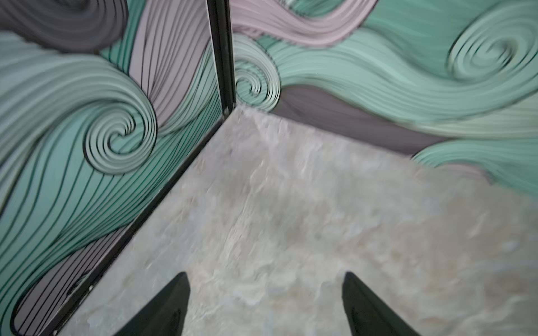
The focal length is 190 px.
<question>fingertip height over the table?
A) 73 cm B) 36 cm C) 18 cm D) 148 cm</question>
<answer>C</answer>
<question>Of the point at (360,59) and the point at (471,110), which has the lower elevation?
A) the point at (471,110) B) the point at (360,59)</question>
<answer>A</answer>
